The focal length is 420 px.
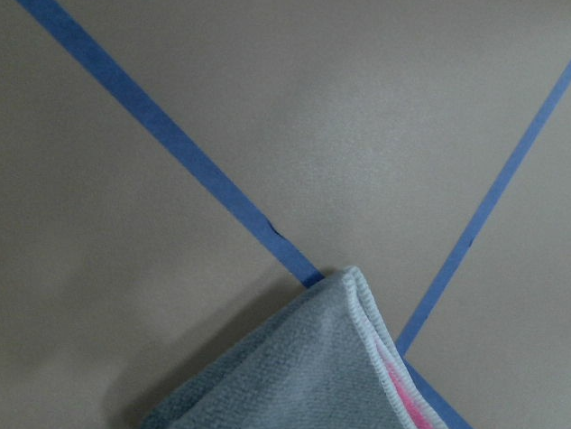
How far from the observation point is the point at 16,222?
145 mm

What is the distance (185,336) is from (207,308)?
0.014 metres

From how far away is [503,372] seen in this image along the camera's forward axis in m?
0.260

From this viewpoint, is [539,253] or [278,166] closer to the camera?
[278,166]

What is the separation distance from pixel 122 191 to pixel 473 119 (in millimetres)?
197

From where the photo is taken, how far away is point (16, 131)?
0.474ft

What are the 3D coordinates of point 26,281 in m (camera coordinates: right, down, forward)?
(-0.091, 0.023, 0.147)

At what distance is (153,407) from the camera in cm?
16.7

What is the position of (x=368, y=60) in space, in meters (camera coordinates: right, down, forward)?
(0.042, -0.077, 0.211)

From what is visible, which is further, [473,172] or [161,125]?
[473,172]

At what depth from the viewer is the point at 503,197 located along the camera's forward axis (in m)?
0.257

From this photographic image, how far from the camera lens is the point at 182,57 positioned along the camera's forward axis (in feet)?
0.557

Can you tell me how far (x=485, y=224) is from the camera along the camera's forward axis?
25.1 centimetres

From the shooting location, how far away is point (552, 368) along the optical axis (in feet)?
0.926

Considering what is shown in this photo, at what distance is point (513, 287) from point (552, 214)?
0.197 feet

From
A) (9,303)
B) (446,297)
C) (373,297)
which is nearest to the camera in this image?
(9,303)

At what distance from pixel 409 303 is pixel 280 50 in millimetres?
145

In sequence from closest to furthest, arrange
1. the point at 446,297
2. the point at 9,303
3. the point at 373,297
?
the point at 9,303
the point at 373,297
the point at 446,297

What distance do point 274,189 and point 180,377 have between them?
89mm

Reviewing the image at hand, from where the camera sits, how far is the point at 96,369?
15.7 centimetres

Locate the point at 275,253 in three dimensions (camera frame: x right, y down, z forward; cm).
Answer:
(-0.4, 1.8, 19.0)

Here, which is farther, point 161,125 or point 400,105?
point 400,105

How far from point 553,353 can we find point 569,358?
0.020 metres
